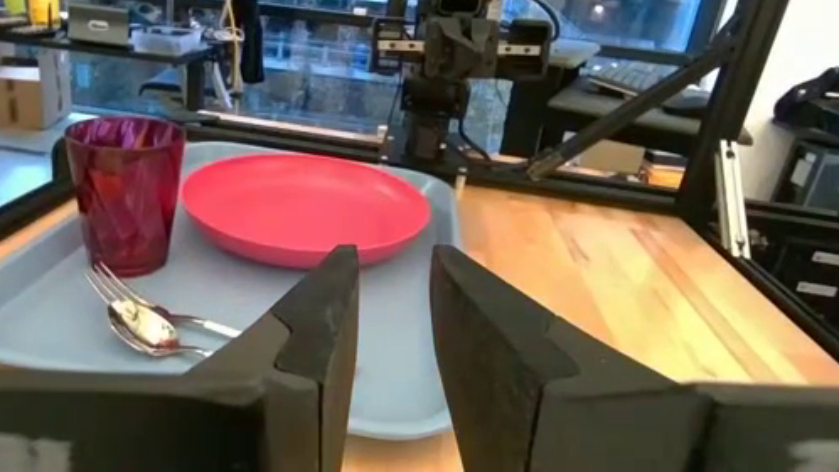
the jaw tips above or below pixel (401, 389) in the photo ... above
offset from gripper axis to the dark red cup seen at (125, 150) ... left 17 centimeters / down 7 centimeters
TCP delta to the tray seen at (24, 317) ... left 23 centimeters / down 17 centimeters / forward 22 centimeters
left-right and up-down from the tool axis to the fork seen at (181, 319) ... left 13 centimeters / down 18 centimeters
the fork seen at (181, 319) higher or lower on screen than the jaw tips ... lower
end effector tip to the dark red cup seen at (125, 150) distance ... 35 centimeters
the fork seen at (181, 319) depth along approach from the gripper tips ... 24 centimeters
